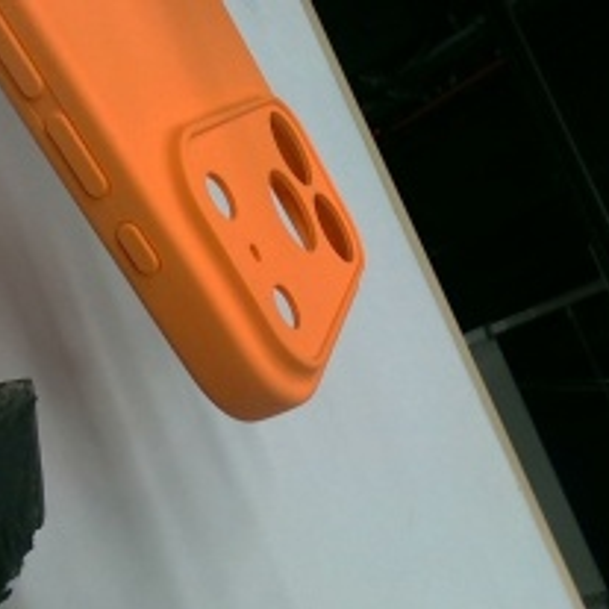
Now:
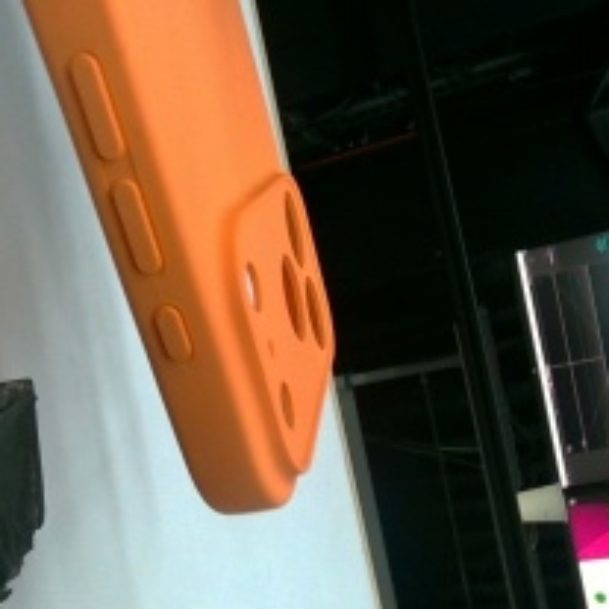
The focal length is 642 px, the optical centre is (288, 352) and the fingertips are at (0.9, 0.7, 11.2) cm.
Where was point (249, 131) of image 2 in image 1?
[212, 57]
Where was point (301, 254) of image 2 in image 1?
[305, 171]
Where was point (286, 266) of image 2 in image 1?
[279, 180]
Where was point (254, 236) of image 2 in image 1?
[219, 150]
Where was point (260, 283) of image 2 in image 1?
[233, 194]
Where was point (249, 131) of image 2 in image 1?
[212, 57]
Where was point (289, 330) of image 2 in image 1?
[290, 240]
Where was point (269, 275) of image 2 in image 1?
[247, 186]
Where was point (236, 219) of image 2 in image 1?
[186, 132]
